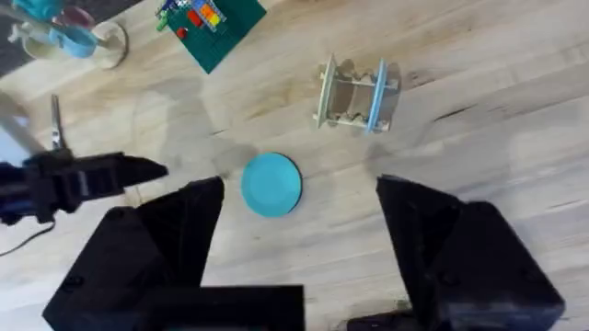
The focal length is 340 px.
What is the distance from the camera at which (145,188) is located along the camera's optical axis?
2.260 ft

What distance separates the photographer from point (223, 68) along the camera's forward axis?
63.8 cm

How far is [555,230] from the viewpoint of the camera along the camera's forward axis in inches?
18.80

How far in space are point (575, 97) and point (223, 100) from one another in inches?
21.94

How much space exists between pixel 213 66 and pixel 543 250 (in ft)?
2.032

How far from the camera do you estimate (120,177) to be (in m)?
0.357

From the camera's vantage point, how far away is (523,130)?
1.608 ft

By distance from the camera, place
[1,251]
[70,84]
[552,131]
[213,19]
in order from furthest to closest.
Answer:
[1,251]
[70,84]
[213,19]
[552,131]

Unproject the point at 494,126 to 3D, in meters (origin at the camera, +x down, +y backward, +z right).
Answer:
(-0.051, -0.501, 0.292)

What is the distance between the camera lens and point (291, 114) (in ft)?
1.957

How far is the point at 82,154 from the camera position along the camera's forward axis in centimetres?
73.9

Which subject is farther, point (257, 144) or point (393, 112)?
point (257, 144)

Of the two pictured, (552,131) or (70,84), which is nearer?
(552,131)

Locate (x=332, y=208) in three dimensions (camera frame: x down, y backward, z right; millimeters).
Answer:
(81, -573, 58)

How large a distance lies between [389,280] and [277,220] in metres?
0.213

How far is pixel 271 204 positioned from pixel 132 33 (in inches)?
18.42

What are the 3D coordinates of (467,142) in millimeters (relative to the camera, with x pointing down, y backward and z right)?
(-27, -512, 258)

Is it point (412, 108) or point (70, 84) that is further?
point (70, 84)

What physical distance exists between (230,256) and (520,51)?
58.2cm

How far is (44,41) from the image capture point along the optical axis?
59.9 cm

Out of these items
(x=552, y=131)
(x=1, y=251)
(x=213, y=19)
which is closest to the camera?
(x=552, y=131)

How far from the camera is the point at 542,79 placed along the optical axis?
48.3 centimetres

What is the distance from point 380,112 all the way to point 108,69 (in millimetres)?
580
